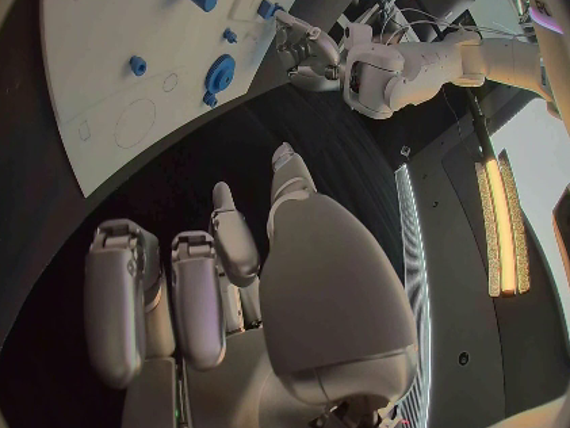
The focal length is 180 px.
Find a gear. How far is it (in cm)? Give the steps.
Position in the image: (220, 73)
Edges: (203, 100), (232, 57)
Apparent span = √((232 − 203)² + (100 − 57)²) = 52 px
Actual span ≈ 7.7 cm
Distance = focal length × actual span ÷ apparent span = 180 × 7.7 ÷ 52 = 26.7 cm
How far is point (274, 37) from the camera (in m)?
0.31
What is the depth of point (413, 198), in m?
1.77
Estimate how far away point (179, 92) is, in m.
0.22
